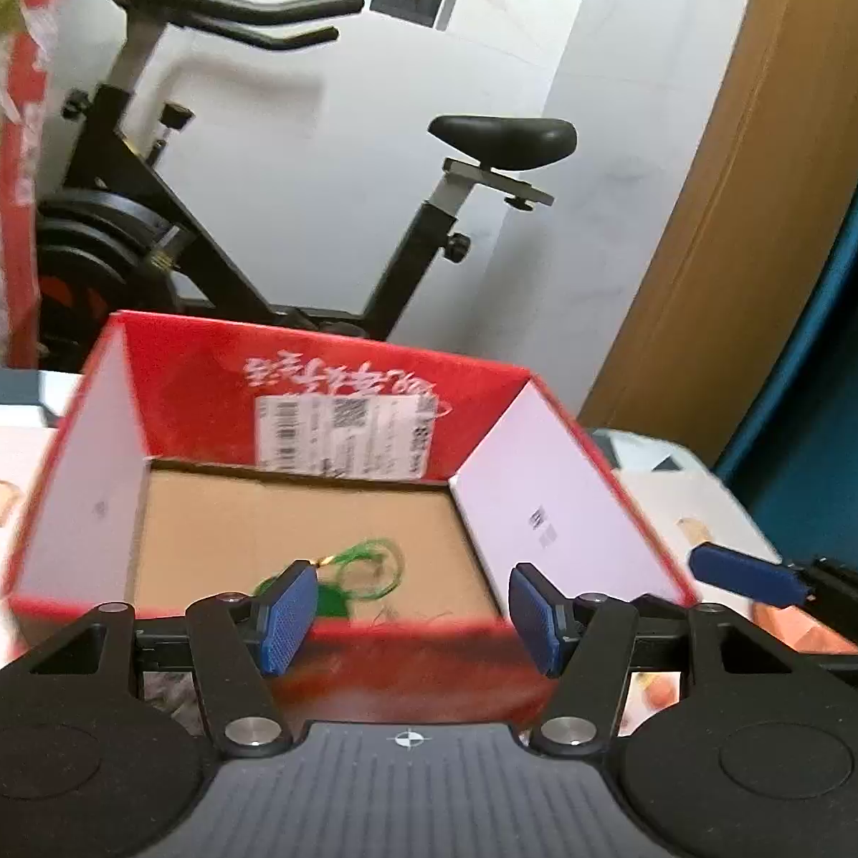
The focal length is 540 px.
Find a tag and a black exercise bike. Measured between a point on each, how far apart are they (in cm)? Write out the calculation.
Tag: at (307, 433), depth ~ 37.4 cm
Black exercise bike: at (116, 239), depth ~ 70.8 cm
Gap in the image plane ~ 50.2 cm
Depth gap = 70.8 - 37.4 = 33.4 cm
Distance = sqrt(gap in the image plane**2 + depth gap**2) = sqrt(50.2**2 + 33.4**2) = 60.3 cm
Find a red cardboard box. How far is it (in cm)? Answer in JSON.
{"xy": [171, 388], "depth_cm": 32.9}
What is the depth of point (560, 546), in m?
0.319
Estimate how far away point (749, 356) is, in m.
0.732
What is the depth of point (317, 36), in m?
0.748
